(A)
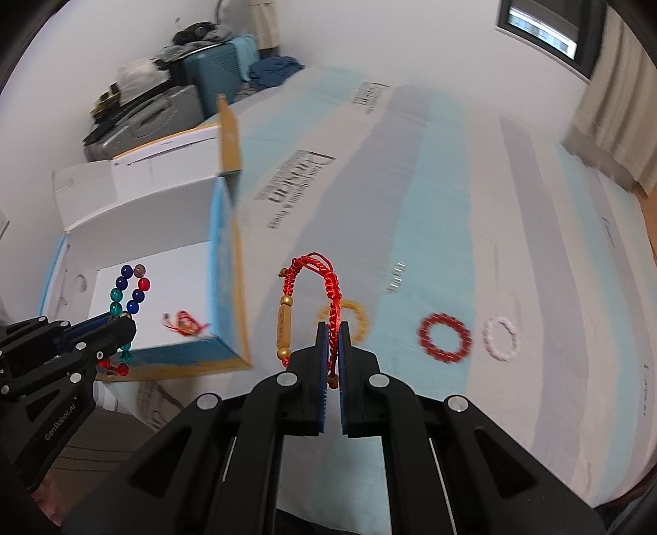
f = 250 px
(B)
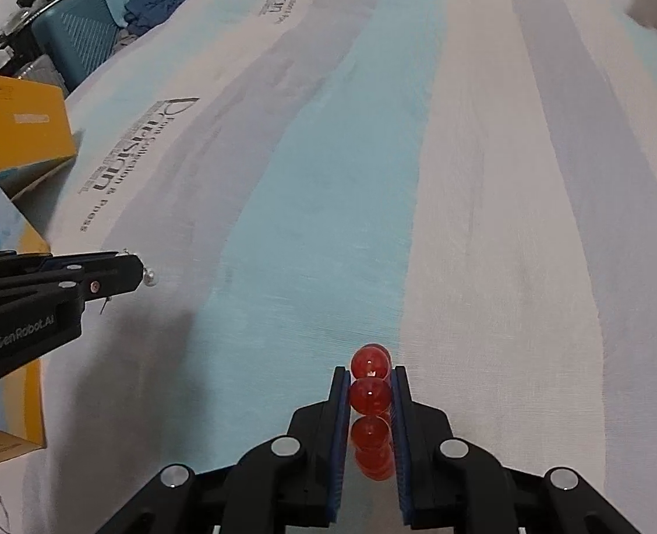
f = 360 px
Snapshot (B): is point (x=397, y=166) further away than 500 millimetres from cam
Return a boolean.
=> False
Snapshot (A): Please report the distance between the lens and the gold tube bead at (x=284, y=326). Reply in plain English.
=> It's about 146 millimetres away.
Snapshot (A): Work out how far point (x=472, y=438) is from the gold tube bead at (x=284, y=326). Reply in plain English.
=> My estimate is 118 millimetres.
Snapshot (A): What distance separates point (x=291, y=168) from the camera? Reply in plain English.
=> I'd say 523 millimetres.
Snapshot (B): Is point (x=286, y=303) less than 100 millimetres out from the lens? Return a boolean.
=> False
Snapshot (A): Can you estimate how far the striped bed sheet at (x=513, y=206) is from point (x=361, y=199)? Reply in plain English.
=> Close to 395 millimetres.
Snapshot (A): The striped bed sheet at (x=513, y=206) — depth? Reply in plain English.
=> It's about 502 millimetres away.
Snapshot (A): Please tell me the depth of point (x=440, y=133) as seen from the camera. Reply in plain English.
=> Around 664 millimetres.
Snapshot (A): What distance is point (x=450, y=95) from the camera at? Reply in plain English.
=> Approximately 818 millimetres.
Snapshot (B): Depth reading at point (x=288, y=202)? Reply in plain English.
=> Its depth is about 309 millimetres.
